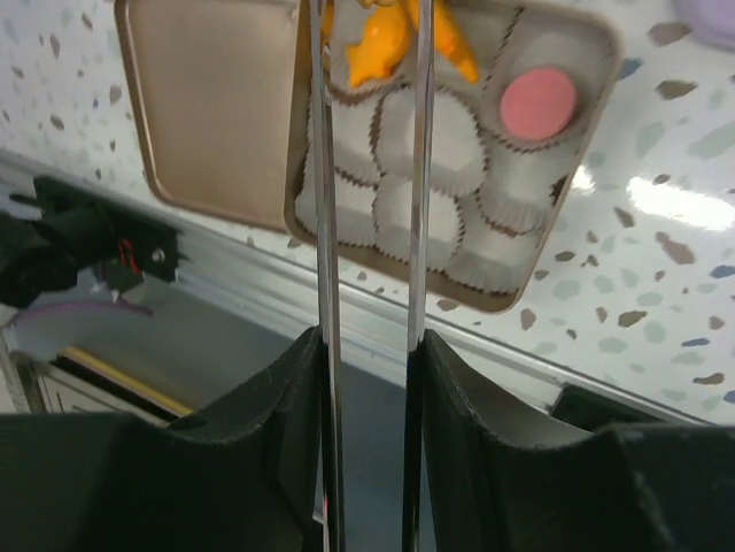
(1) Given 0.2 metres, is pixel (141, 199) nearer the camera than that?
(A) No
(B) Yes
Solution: (A) No
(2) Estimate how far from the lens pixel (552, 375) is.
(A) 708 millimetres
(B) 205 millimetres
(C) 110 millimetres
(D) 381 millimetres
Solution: (D) 381 millimetres
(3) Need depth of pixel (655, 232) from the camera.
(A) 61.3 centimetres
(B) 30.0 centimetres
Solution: (B) 30.0 centimetres
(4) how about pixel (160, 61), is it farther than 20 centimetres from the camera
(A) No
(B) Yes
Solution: (B) Yes
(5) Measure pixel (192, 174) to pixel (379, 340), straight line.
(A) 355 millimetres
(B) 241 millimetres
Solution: (B) 241 millimetres
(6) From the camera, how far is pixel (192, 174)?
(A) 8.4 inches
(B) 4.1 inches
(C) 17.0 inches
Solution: (C) 17.0 inches
